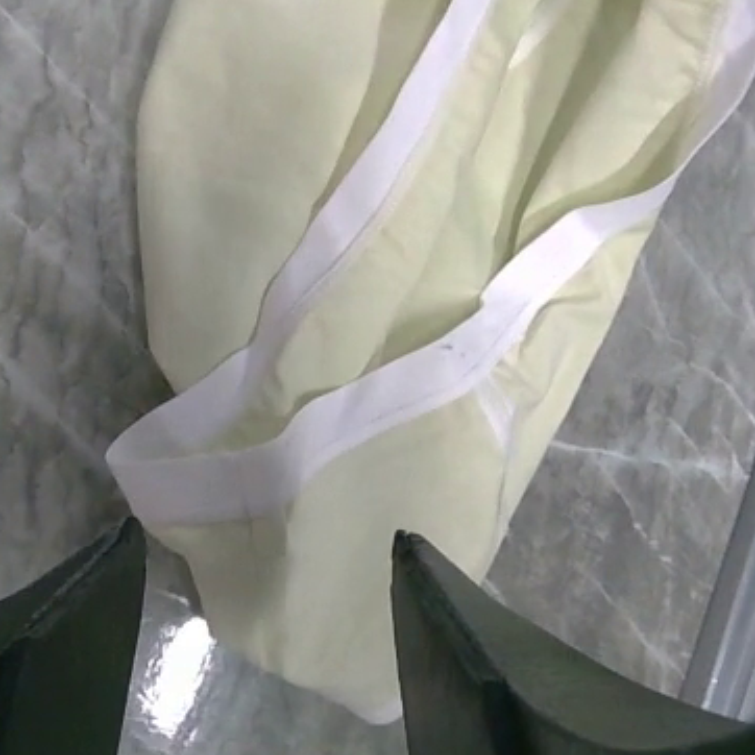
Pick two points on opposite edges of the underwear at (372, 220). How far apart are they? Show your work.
Actual size ≈ 14.2 cm
Edges: (141, 96), (598, 343)
Size in the image = √((598 − 141)² + (343 − 96)²) = 519 px
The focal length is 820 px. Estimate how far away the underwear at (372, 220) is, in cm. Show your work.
Distance from the camera = focal length × actual size ÷ size in the image = 820 × 14.2 ÷ 519 = 22.4 cm
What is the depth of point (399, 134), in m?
0.21
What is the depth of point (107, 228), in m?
0.21
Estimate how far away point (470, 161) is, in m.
0.22
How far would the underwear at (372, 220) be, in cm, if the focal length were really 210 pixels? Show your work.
Distance from the camera = focal length × actual size ÷ size in the image = 210 × 14.2 ÷ 519 = 5.7 cm
